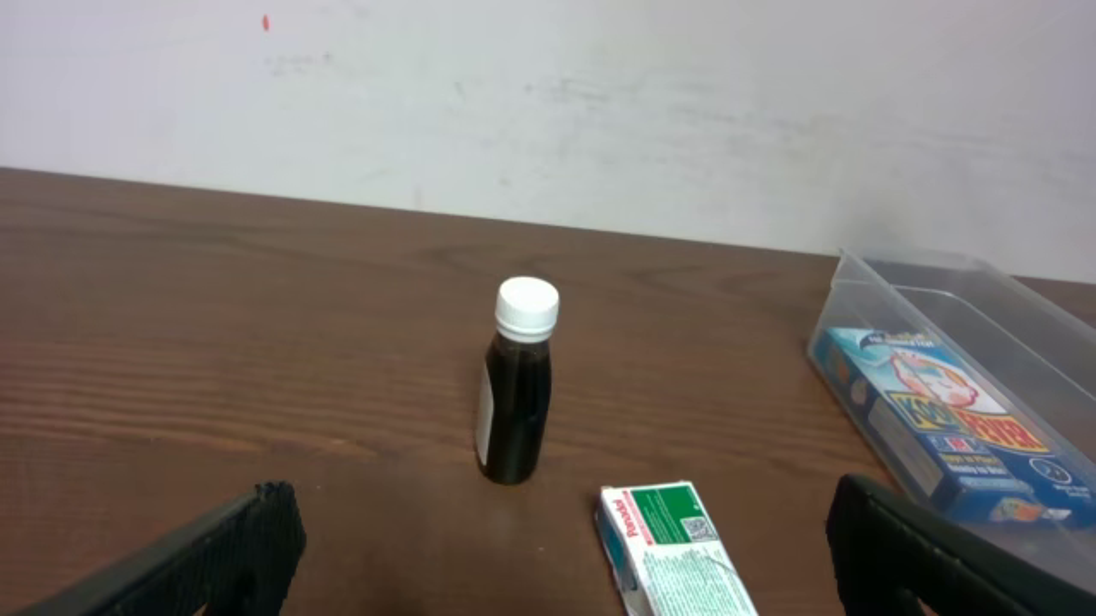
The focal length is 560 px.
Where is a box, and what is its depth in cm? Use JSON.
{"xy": [675, 574], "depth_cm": 24.2}
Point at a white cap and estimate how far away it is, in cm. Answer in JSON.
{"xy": [526, 308], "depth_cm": 25.9}
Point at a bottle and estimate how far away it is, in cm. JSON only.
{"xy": [516, 387], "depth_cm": 27.7}
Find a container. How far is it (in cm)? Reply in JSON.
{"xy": [934, 296], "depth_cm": 44.1}
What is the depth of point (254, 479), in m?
0.29
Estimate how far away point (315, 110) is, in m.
0.55
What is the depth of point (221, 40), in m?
0.51
